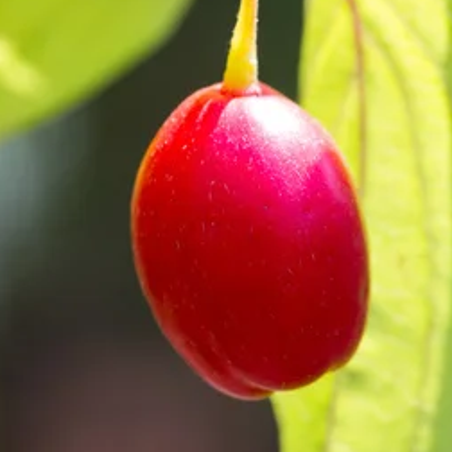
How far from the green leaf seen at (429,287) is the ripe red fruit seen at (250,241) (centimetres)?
Close to 2.5 centimetres.
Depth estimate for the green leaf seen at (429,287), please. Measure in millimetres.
It's roughly 138 millimetres from the lens.
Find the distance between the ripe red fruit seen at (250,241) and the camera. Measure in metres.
It's 0.115 metres away.
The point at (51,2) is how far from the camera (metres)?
I'd say 0.159 metres.
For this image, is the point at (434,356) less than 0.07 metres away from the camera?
no
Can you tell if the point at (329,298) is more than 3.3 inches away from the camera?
yes
